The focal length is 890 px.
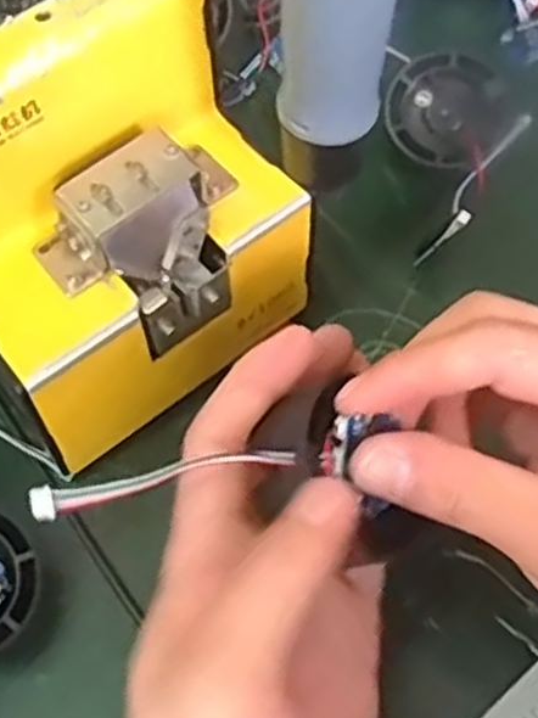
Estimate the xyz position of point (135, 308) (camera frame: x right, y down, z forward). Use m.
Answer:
(-0.045, -0.017, 0.297)

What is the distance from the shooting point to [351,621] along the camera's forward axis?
266 millimetres

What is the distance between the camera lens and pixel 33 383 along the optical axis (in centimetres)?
28.1

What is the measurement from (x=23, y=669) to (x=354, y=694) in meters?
0.123

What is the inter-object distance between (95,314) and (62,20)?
0.095 metres

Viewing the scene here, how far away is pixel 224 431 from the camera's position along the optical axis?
0.253m

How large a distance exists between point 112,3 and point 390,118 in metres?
0.167

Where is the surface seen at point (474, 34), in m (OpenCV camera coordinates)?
(0.104, -0.166, 0.457)

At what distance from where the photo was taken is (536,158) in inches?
16.76

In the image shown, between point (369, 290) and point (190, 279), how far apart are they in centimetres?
10.9

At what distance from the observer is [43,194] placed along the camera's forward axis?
0.304 metres

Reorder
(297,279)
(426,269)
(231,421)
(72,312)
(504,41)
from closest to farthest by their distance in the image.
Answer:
(231,421)
(72,312)
(297,279)
(426,269)
(504,41)

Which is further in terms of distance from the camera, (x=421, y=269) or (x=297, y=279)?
(x=421, y=269)

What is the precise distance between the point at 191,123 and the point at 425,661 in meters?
0.206

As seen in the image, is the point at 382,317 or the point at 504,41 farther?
the point at 504,41

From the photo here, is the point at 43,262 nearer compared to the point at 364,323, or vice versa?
the point at 43,262

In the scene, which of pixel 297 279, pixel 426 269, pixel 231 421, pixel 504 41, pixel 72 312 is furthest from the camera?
pixel 504 41

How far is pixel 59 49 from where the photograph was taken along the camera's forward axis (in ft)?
0.871

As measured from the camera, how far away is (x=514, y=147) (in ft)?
1.394

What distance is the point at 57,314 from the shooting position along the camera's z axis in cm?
29.3

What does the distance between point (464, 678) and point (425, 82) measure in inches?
9.91

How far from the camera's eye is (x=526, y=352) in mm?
239

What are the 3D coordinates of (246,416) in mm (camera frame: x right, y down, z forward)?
(-7, 16, 255)
